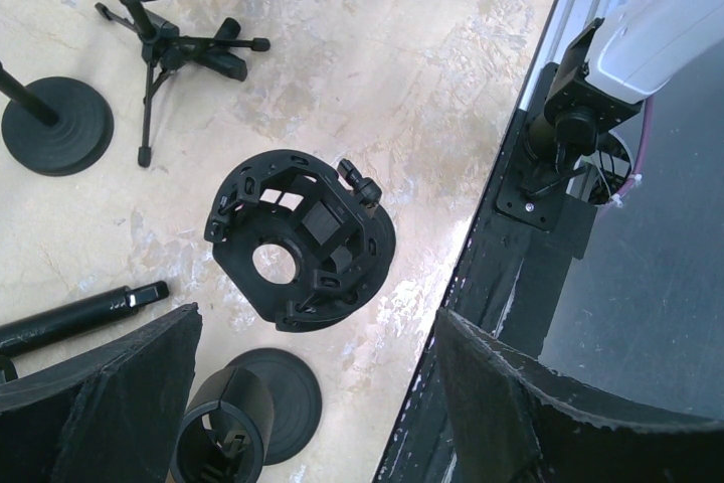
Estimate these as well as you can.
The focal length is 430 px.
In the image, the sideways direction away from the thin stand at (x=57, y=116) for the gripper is right.
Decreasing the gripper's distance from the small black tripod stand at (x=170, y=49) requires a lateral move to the left.
